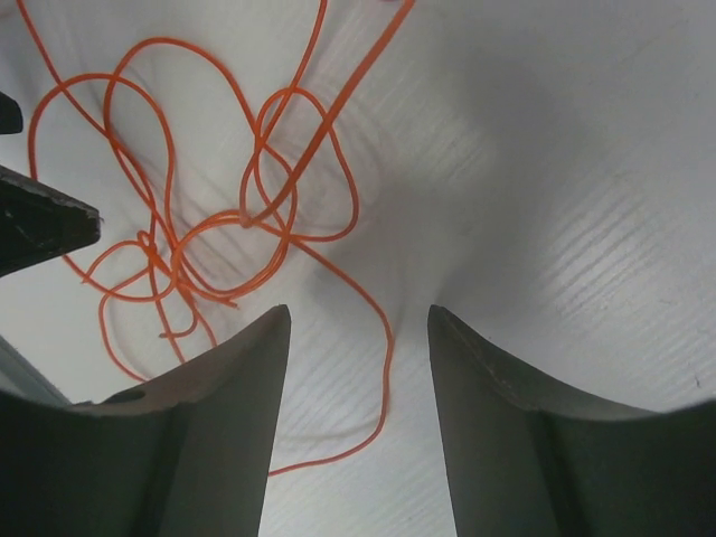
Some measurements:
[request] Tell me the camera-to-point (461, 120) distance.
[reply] It's about 13.2 cm away.
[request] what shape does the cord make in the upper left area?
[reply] loose, overlapping loops
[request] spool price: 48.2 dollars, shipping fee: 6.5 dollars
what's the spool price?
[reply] 48.2 dollars
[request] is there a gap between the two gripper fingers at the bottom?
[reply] yes, there's an open gap between them.
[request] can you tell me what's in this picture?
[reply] a close-up of a tangled thin cord lying on a pale surface, with dark gripper fingers at the bottom and another dark tool tip poking in from the left.
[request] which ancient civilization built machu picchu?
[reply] the inca built machu picchu in the 15th century.
